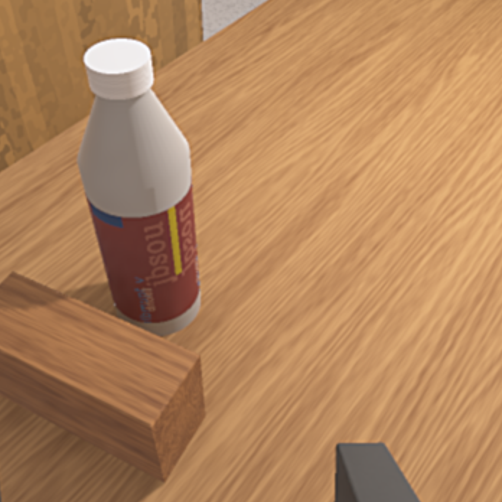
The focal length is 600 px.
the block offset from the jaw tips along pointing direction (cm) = 17
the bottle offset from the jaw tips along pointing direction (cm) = 19
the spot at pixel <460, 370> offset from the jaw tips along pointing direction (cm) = 25
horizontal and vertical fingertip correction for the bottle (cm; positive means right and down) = (-3, -5)
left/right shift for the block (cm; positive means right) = -6
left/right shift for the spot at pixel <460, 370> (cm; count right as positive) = +16
